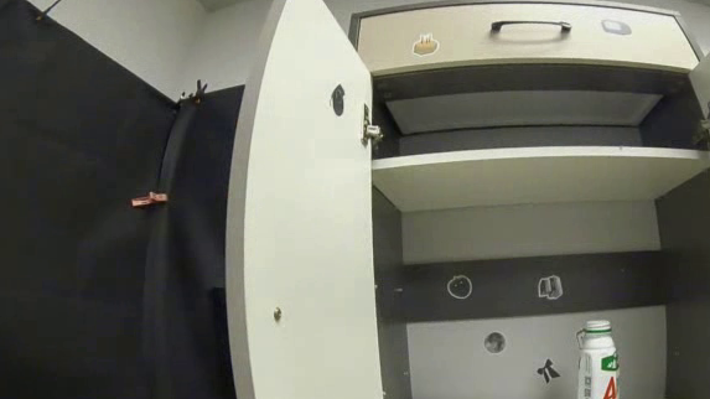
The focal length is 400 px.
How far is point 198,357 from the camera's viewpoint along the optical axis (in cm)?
95.2

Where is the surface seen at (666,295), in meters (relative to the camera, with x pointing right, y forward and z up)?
(0.569, 0.545, -0.173)

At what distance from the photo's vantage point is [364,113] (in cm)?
54.5

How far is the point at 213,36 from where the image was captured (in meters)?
1.506

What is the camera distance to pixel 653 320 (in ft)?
1.812

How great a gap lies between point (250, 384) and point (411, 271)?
1.778ft

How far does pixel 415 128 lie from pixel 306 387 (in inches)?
24.47

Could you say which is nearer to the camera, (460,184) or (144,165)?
(460,184)

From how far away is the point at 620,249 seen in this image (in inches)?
24.38

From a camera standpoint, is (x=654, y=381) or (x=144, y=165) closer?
(x=654, y=381)

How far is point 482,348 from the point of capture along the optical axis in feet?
2.113

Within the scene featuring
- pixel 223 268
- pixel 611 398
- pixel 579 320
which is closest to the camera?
pixel 611 398

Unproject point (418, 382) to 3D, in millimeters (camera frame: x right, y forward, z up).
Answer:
(109, 661, -386)

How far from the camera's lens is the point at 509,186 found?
0.618 meters

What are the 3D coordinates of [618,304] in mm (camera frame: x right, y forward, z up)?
(483, 587, -201)

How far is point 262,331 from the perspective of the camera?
247mm

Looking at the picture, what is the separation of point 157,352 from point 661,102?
1321 millimetres

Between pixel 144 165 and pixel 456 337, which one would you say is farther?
pixel 144 165

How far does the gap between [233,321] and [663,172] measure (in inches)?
24.32

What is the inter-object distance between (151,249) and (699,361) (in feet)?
4.264

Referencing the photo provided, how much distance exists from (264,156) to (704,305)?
62.7 cm

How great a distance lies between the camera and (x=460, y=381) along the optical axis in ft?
2.091

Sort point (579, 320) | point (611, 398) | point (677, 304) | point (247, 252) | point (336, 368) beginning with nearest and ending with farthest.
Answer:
1. point (247, 252)
2. point (336, 368)
3. point (611, 398)
4. point (677, 304)
5. point (579, 320)
